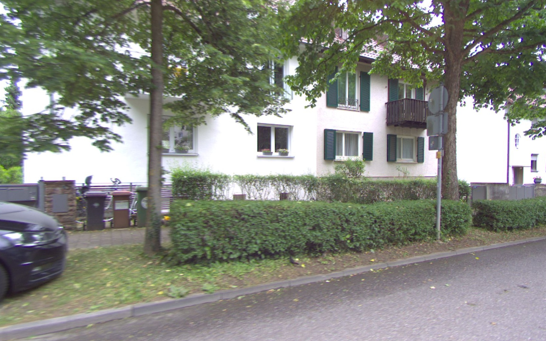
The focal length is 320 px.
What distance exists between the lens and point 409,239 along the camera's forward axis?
668 cm

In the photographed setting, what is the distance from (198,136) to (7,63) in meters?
8.12

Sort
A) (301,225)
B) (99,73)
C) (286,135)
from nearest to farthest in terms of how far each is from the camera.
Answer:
1. (99,73)
2. (301,225)
3. (286,135)

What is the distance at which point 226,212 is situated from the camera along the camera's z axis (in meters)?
4.60

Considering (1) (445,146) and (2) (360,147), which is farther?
(2) (360,147)

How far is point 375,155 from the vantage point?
16061mm

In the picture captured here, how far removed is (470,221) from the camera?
8583 mm

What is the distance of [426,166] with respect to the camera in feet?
58.8

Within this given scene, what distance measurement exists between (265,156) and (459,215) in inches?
292

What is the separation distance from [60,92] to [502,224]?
9992 mm

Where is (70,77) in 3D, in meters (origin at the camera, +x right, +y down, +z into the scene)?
(-2.20, -0.97, 3.51)

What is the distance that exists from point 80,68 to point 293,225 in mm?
3547

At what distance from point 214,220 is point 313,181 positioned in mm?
6454

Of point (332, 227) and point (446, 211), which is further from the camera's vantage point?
point (446, 211)

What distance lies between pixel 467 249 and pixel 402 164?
36.0 ft

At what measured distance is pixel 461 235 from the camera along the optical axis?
23.9 ft

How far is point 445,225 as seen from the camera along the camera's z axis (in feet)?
24.6

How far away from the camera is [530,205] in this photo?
882 centimetres

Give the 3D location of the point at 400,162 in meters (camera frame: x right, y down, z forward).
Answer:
(6.88, -0.40, 16.92)

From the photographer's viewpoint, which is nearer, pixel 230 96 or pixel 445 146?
pixel 230 96

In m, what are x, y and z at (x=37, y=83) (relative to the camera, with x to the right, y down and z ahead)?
(-2.56, -0.91, 3.52)

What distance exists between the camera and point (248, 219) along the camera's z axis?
4.81 metres

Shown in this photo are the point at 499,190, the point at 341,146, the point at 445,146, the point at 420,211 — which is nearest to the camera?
the point at 420,211
